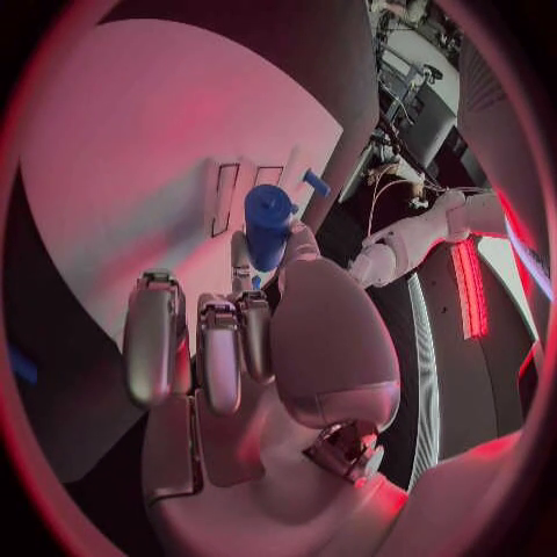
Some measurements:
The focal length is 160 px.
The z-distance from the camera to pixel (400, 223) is 32.7 centimetres.
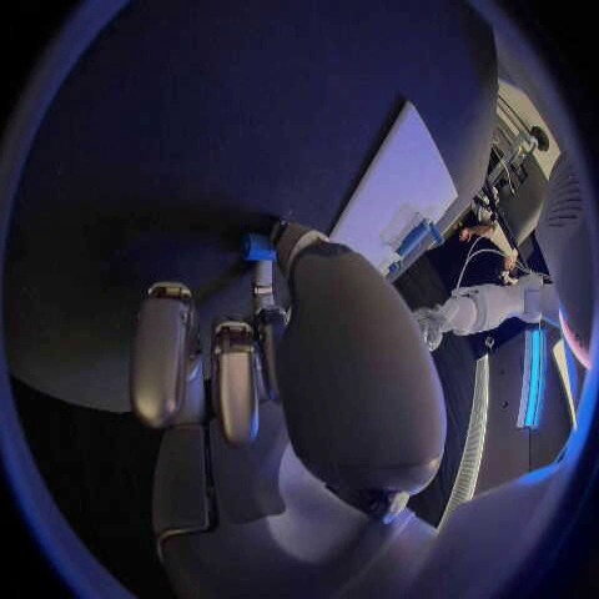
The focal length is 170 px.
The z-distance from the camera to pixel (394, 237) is 20.9 centimetres.
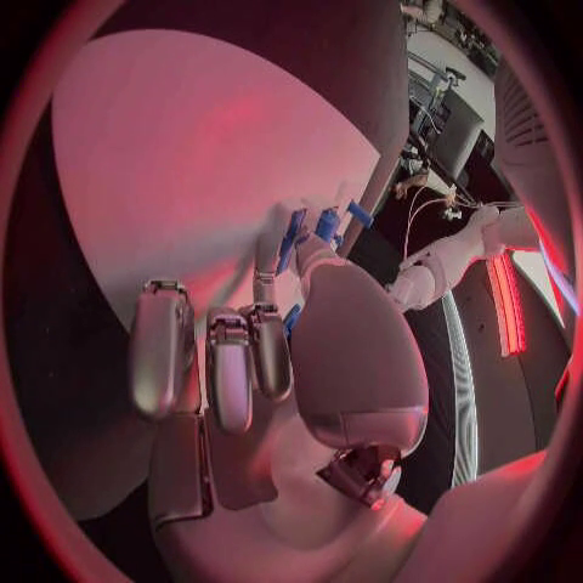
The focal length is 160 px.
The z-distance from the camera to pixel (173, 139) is 4.1 centimetres.
